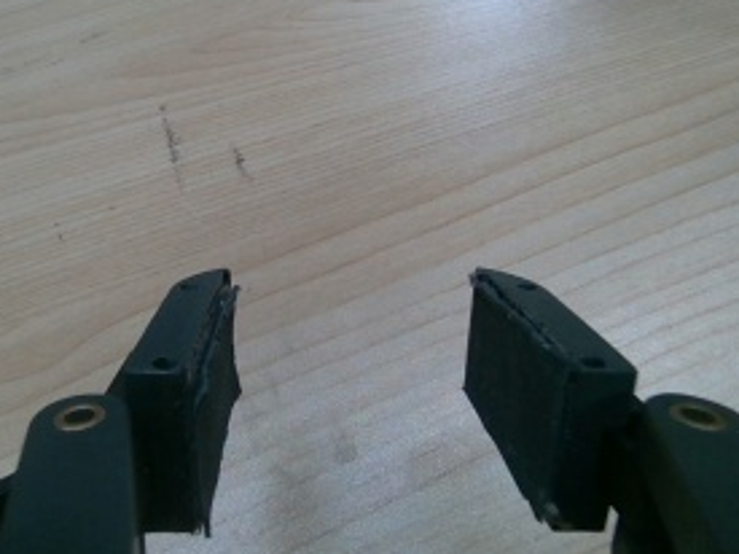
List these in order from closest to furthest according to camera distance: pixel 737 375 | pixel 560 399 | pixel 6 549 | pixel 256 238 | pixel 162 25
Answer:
1. pixel 6 549
2. pixel 560 399
3. pixel 737 375
4. pixel 256 238
5. pixel 162 25

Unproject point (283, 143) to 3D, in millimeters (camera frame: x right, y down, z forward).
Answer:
(-30, -45, 197)

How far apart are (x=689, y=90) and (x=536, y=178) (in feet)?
0.21

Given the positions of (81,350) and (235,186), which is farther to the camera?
(235,186)

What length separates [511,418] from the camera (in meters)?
0.09

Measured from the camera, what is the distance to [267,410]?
5.90 inches

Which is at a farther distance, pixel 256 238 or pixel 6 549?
pixel 256 238

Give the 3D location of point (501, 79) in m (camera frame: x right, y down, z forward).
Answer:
(0.045, -0.068, 0.209)

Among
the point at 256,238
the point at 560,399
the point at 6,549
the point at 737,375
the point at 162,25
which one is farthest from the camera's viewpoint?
the point at 162,25

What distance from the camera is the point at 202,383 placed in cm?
7.8

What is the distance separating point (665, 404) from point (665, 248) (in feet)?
0.36

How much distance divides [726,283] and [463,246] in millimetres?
68

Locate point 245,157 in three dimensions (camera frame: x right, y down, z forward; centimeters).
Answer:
(-4.2, -4.1, 19.4)

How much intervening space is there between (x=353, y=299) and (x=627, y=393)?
0.317ft

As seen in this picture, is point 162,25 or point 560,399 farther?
point 162,25

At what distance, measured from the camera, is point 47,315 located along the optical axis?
165mm

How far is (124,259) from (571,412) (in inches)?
5.62

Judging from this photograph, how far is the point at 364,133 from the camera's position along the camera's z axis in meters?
0.20

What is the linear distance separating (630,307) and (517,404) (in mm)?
87

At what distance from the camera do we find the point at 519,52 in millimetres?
216

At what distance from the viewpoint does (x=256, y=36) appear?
0.23 metres

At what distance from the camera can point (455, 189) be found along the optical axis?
0.18 m

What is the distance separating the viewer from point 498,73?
0.21 m
